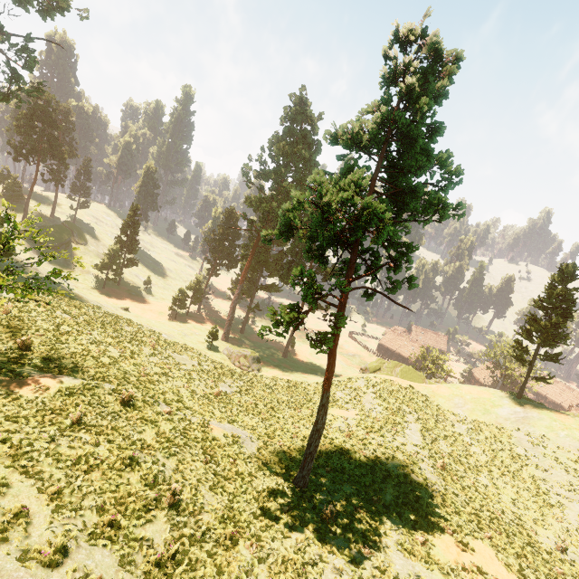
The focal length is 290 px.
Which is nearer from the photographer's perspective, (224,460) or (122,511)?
(122,511)

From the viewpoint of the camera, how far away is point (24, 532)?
744cm

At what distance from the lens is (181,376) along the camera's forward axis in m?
23.5

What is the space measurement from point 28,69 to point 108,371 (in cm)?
3691

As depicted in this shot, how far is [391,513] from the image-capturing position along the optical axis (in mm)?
14984

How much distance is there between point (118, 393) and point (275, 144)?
1734 inches

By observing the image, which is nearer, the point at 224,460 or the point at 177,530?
the point at 177,530

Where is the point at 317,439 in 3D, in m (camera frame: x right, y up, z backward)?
(1.47, -7.98, -15.42)

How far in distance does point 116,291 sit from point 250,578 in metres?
56.7

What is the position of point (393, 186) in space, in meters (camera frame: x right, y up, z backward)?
(5.21, 5.17, -14.56)

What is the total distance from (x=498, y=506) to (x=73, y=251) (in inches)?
2897

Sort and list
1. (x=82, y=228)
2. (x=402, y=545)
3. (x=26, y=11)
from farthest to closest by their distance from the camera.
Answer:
1. (x=82, y=228)
2. (x=26, y=11)
3. (x=402, y=545)

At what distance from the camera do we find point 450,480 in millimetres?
19562

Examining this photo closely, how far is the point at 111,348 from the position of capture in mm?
21125

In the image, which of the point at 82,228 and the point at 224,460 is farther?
the point at 82,228

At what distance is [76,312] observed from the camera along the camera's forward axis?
26.4 meters

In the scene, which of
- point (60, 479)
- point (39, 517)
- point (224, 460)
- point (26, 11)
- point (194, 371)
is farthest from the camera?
point (26, 11)

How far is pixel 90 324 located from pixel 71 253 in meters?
44.1

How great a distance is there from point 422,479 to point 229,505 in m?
12.7

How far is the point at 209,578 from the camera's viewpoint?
9016 millimetres

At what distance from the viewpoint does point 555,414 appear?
101ft

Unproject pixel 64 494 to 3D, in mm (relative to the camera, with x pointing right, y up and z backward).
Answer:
(-7098, -6470, -9141)

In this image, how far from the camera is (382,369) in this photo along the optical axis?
40000 mm
